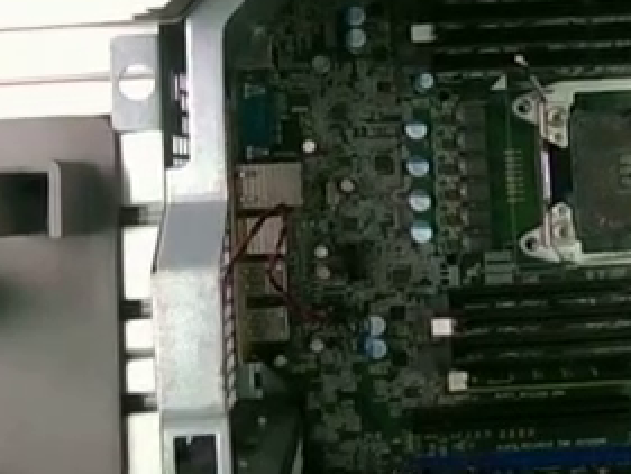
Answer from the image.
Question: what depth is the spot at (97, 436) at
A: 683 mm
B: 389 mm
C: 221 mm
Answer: B

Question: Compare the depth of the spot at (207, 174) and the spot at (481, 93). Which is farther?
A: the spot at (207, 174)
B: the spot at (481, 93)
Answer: B

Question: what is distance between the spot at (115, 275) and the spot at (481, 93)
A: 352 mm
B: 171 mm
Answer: B

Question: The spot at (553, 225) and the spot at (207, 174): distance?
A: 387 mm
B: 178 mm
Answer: B

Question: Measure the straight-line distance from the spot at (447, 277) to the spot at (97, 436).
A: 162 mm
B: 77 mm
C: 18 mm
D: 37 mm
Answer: A

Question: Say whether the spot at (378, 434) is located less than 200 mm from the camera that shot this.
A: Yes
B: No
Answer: B

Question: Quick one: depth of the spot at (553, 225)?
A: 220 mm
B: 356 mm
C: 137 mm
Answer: B

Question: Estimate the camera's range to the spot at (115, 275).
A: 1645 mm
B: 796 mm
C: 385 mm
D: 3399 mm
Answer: C

